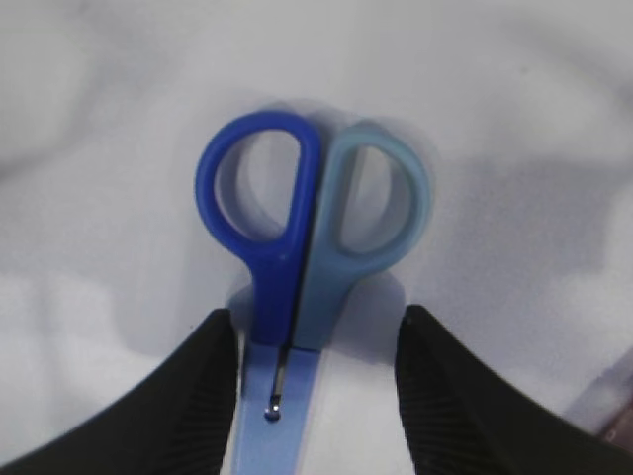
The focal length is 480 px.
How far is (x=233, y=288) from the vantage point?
0.399 ft

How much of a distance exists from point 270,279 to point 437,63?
62 mm

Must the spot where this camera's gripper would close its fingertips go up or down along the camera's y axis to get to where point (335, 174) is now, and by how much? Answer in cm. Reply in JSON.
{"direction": "up", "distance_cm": 3.6}

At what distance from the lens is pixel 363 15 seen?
107 millimetres

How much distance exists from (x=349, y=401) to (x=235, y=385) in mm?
31

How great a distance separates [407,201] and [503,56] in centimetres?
3.8

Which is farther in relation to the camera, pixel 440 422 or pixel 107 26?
pixel 107 26

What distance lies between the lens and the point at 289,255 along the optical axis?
0.113m

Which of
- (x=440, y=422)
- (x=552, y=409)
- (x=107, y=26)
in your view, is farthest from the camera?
(x=552, y=409)

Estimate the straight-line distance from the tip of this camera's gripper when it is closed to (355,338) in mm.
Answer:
12

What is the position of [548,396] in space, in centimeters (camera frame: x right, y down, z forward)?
(6.0, 4.6, 12.7)

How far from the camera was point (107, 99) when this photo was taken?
11.2 centimetres

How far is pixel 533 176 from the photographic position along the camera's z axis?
4.52 inches

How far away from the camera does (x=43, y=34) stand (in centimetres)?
10.9

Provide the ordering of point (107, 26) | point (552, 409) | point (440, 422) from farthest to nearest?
point (552, 409) > point (107, 26) > point (440, 422)

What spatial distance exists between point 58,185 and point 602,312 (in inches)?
5.37

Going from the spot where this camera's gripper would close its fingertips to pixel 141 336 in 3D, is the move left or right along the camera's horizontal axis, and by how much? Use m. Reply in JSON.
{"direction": "left", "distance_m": 0.044}

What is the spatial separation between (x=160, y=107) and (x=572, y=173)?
0.318ft

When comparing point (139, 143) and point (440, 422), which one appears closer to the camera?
point (440, 422)

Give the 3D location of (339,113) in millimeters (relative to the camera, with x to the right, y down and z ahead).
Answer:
(5, -24, 112)

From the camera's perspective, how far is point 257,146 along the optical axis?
0.114 m

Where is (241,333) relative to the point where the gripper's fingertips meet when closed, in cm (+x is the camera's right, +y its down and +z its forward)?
(-1.8, 0.4, 0.2)

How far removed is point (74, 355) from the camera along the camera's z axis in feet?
0.413

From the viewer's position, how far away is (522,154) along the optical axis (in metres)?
0.114

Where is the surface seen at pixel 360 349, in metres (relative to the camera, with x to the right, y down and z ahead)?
(0.011, 0.034, 0.125)

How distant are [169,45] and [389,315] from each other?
0.082m
